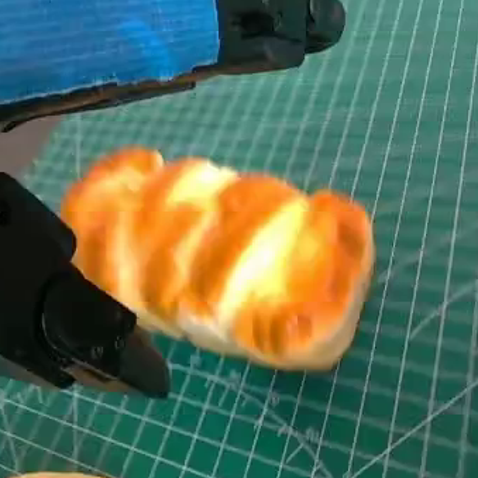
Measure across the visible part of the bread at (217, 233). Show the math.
Real size: about 5.8 cm
Edges: (191, 340), (234, 170)
Size in pixels = sqrt((234 - 191)^2 + (340 - 170)^2) = 175 px
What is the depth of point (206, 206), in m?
0.180
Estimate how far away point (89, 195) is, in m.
0.197
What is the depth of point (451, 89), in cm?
23.5
